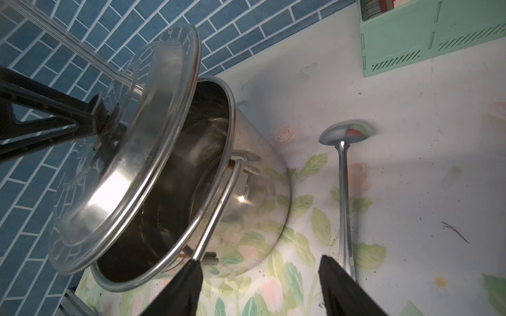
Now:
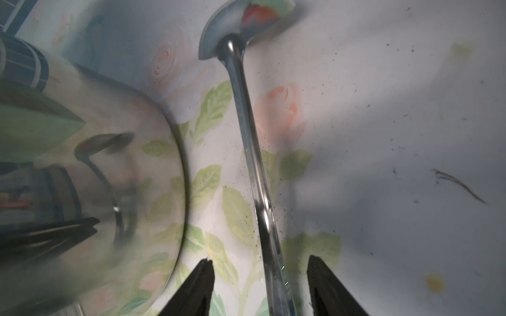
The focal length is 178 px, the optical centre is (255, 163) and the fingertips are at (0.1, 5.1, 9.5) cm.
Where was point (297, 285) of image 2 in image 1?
[356, 272]
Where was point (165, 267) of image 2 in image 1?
[260, 246]
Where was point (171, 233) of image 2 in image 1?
[271, 227]
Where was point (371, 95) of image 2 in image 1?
[409, 179]
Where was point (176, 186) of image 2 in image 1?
[282, 201]
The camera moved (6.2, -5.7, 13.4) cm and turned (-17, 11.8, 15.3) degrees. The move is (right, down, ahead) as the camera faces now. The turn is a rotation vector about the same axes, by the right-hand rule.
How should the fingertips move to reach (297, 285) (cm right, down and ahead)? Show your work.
Same point in image 1: (356, 272)
Lens distortion: small
With the camera's turn undone = (356, 272) rotated by (17, -11.8, -15.3) degrees = (319, 184)
Shift in y = 184 - 285 = -101 px
Pixels from centre = 184 - 163 = 21 px
Depth = (focal length * move down - pixels from centre * move ahead) / shift = (178 * (-5.7) - 21 * 13.4) / (-101) = (-1014.6 - 281.4) / (-101) = -1296 / (-101) = 12.8 cm
Right of the camera: about 3.0 cm
Down from the camera: about 8.2 cm
From the fingertips = (right, down, depth) - fingertips = (3.0, 8.2, 12.8) - (0.1, 5.1, 9.5) = (2.9, 3.1, 3.3) cm
Is that point where the fingertips would close? no
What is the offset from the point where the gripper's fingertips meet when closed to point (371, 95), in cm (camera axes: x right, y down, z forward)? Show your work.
Same point in image 1: (409, 179)
Lens distortion: small
With the camera's turn undone = (409, 179) rotated by (17, -11.8, -15.3) degrees = (352, 94)
Shift in x = 352 - 371 = -19 px
Pixels from centre = 352 - 255 = 97 px
Depth = (focal length * move right - pixels from centre * move ahead) / shift = (178 * 6.2 - 97 * 13.4) / (-19) = (1103.6 - 1299.8) / (-19) = -196.2 / (-19) = 10.3 cm
Right of the camera: about 6.8 cm
Down from the camera: about -3.7 cm
From the fingertips = (right, down, depth) - fingertips = (6.8, -3.7, 10.3) - (0.1, 5.1, 9.5) = (6.7, -8.8, 0.8) cm
Is that point where the fingertips would close? no
